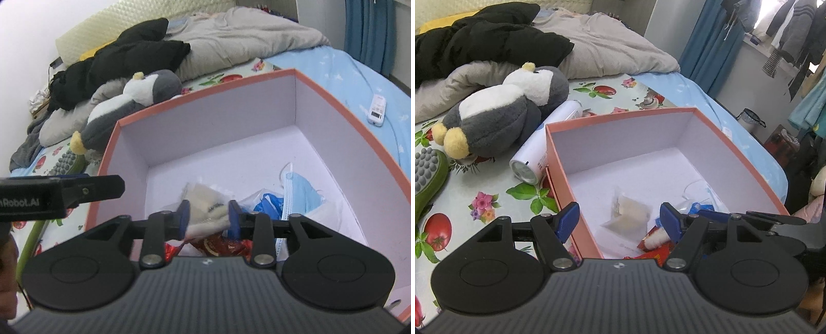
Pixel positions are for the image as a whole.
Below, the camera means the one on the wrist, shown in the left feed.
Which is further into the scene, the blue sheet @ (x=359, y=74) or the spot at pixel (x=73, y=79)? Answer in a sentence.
The spot at pixel (x=73, y=79) is the more distant one.
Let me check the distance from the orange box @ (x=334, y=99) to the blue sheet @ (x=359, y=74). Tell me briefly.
About 44.4 centimetres.
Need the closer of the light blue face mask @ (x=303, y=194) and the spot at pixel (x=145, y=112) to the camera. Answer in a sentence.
The light blue face mask @ (x=303, y=194) is nearer.
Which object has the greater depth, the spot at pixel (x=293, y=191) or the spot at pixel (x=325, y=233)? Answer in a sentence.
It's the spot at pixel (x=293, y=191).
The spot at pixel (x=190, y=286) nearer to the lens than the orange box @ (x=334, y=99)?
yes
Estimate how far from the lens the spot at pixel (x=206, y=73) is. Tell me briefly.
Approximately 58.6 centimetres.
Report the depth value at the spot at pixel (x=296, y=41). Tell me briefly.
Somewhere near 57.8 centimetres.
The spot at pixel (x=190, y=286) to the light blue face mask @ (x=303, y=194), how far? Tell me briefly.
~17.5 centimetres
